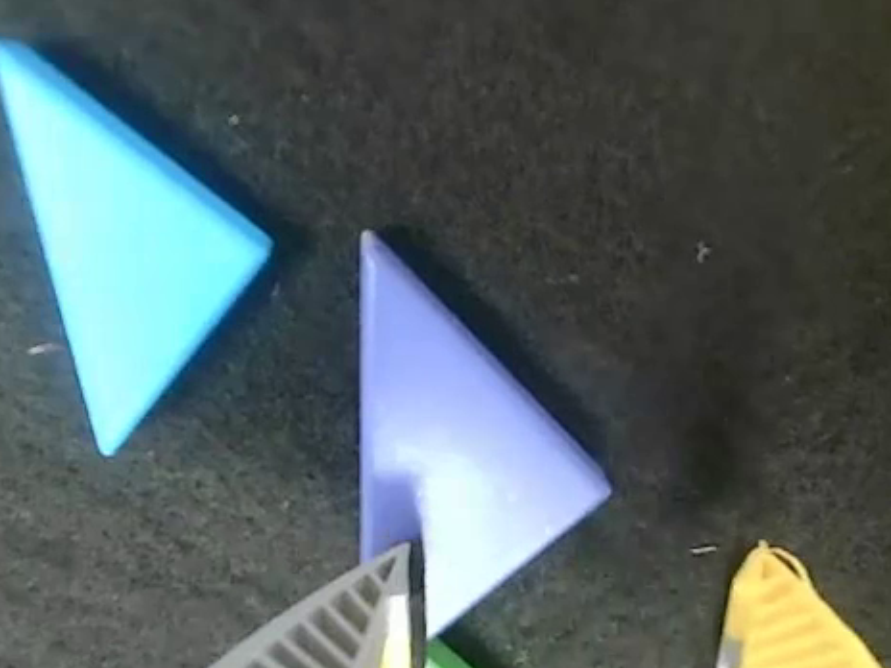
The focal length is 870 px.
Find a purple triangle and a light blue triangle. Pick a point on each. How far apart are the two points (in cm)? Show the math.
Purple triangle: at (454, 459), depth ≈ 11.2 cm
Light blue triangle: at (125, 235), depth ≈ 9.7 cm
Gap in the image plane ≈ 4.4 cm
Depth gap = 11.2 − 9.7 = 1.5 cm
Total distance = √(gap in the image plane² + depth gap²) = √(4.4² + 1.5²) = 4.6 cm
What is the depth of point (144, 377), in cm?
10.4
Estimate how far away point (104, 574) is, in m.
0.125
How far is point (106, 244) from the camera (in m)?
0.097
